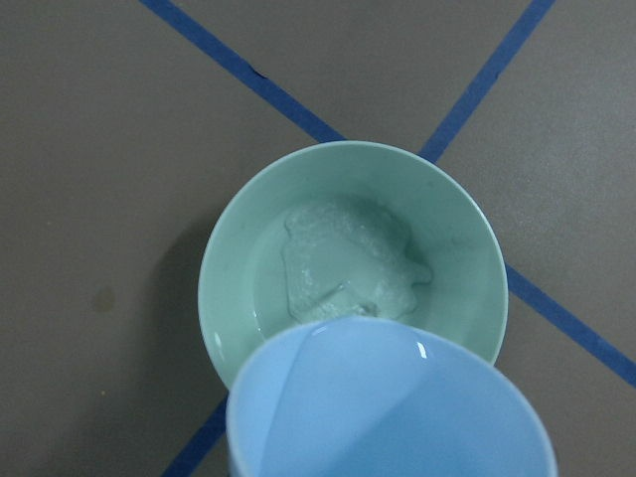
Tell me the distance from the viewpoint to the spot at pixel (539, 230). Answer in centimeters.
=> 23.0 centimetres.
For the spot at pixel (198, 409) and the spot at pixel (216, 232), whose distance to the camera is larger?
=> The spot at pixel (198, 409).
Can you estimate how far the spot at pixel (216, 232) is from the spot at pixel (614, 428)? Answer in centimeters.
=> 20.9 centimetres.
